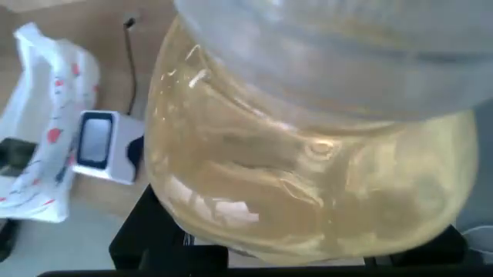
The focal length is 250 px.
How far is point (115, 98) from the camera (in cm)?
51.6
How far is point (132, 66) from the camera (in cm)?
52.9
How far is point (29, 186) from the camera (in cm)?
42.4
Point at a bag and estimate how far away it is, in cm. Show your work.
Pixel: (55, 91)
Edges: (29, 218), (59, 40)
Apparent size = sqrt((59 - 29)^2 + (218 - 40)^2) = 181 px
Physical size: about 33.9 cm
Depth = focal length * physical size / apparent size = 250 * 33.9 / 181 = 46.8 cm
